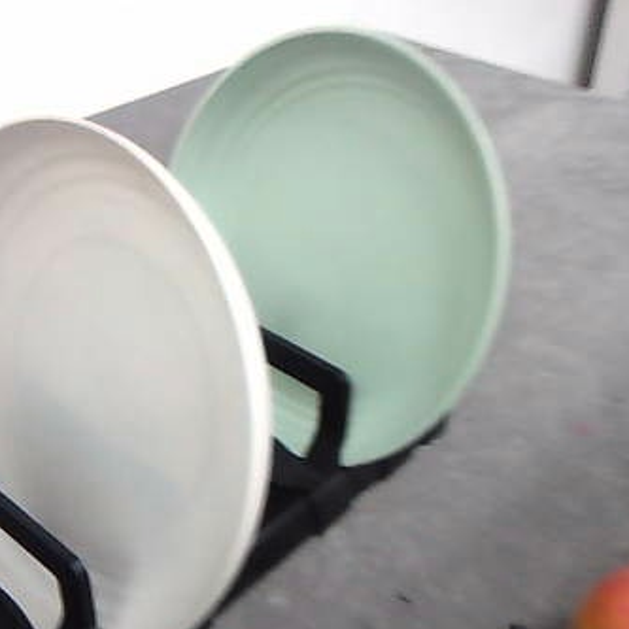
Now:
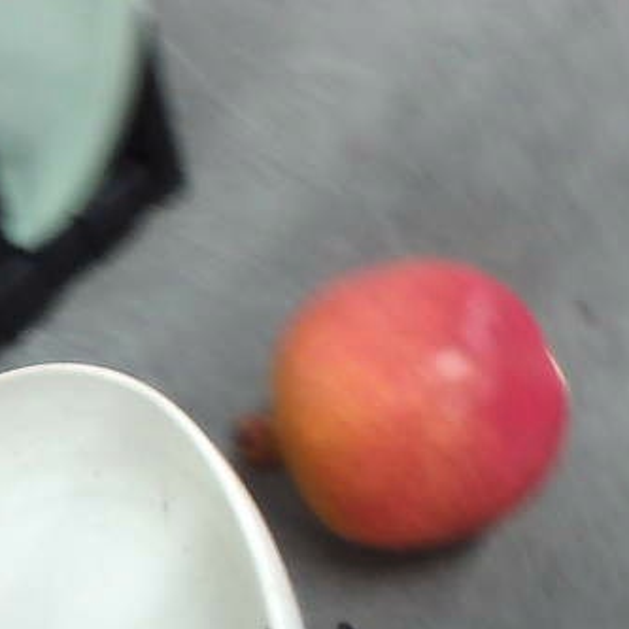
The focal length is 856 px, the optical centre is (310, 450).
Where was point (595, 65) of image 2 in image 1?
out of view
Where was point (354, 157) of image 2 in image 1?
[577, 435]
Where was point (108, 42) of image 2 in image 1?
[466, 351]
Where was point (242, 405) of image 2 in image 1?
[505, 623]
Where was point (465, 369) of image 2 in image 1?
out of view
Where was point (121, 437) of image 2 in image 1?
out of view
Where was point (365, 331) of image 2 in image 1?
out of view
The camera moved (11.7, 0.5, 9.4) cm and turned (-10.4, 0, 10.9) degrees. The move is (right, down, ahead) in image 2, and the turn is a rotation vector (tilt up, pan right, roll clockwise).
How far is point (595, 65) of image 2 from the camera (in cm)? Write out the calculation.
Same point in image 1: out of view, so can't triangulate
Estimated depth ≈ 39.1 cm
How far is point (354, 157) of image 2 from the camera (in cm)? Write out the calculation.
Same point in image 1: (577, 435)
Lens distortion: small
Without the rotation = (577, 435) rotated by (10.4, 0, -10.9) degrees = (561, 226)
Disparity in x = 561 - 354 = 207 px
Pixels from centre = 561 - 310 = 251 px
Depth = (focal length × move right - pixels from centre × move ahead) / disparity = (856 × 11.7 - 251 × 9.4) / 207 = (10015.2 - 2359.4) / 207 = 7655.8 / 207 = 37.0 cm
